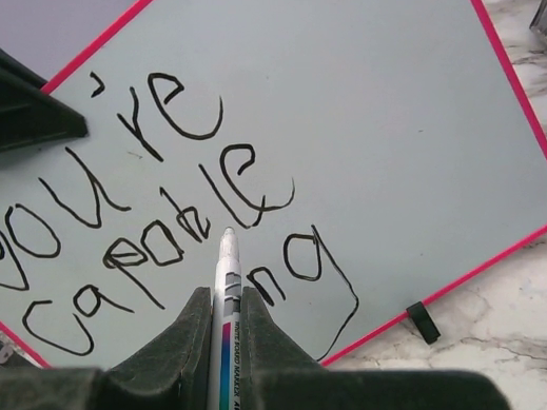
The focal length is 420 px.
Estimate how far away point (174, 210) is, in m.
0.308
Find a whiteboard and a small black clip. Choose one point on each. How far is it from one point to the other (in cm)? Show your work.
Whiteboard: at (351, 125), depth ≈ 28.7 cm
Small black clip: at (418, 314), depth ≈ 31.4 cm
Offset in the image plane ≈ 14.8 cm
Depth offset = 31.4 - 28.7 = 2.7 cm
Distance = sqrt(offset in the image plane^2 + depth offset^2) = sqrt(14.8^2 + 2.7^2) = 15.0 cm
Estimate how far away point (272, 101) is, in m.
0.279
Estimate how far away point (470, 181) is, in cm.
30.3
